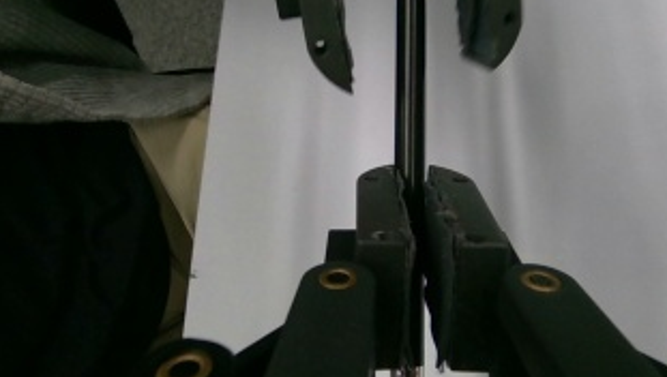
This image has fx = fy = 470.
**Question:** How distant is the surface at (230, 198) from the surface at (82, 365)? No need to be exact. Write numbers in words.
**Answer:** sixteen centimetres

**Question:** Which of these is closer to the viewer: the surface at (547, 240) or the surface at (82, 365)?
**Answer:** the surface at (547, 240)

**Question:** How far away does the surface at (502, 189) sit from the point where this was shot? No need to be exact. Write numbers in words.
**Answer:** twenty centimetres

